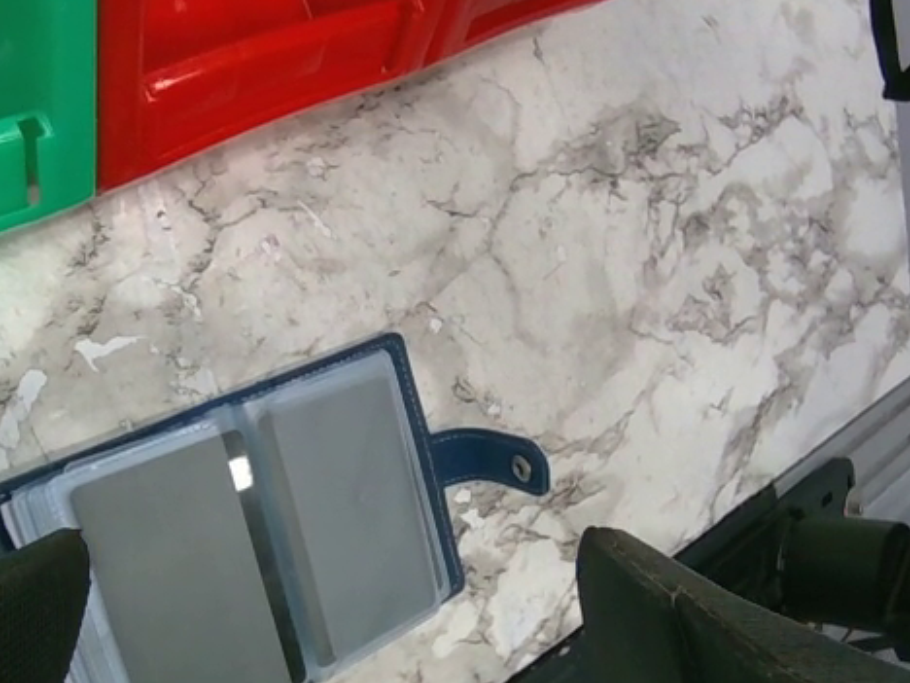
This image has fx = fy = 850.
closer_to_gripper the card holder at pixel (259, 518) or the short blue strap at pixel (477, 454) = The card holder.
